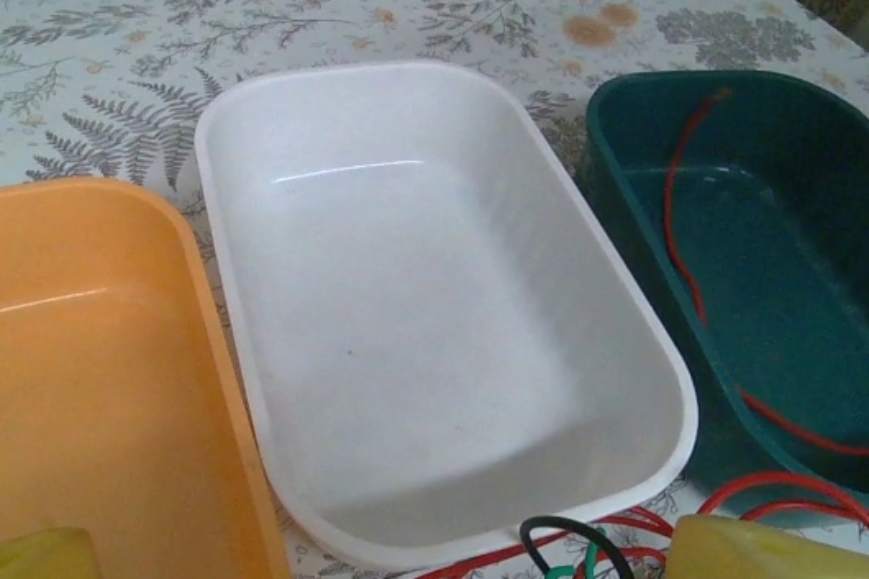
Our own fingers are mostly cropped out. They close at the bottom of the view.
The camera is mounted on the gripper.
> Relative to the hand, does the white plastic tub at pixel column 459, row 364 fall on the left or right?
My answer: right.
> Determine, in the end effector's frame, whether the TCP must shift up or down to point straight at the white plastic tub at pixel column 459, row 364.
In the gripper frame, pointing straight at the white plastic tub at pixel column 459, row 364 requires the gripper to move down.
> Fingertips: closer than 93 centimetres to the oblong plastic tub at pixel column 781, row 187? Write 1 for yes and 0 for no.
1
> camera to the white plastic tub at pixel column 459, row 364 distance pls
The white plastic tub at pixel column 459, row 364 sits about 30.7 centimetres away.
